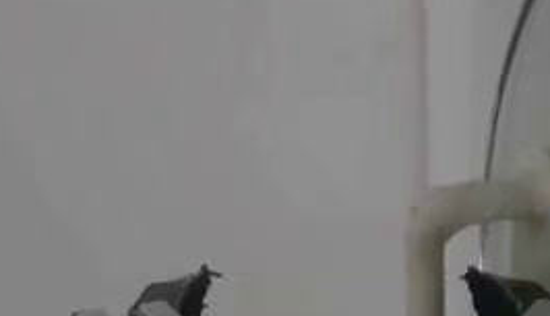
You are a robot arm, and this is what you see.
The camera is separated from pixel (79, 56) by 525 millimetres.
The camera is separated from pixel (77, 283) by 521 millimetres.
The camera is separated from pixel (242, 250) by 530 millimetres.
The camera is separated from pixel (9, 219) by 518 millimetres.
The camera is separated from pixel (114, 102) by 526 millimetres.
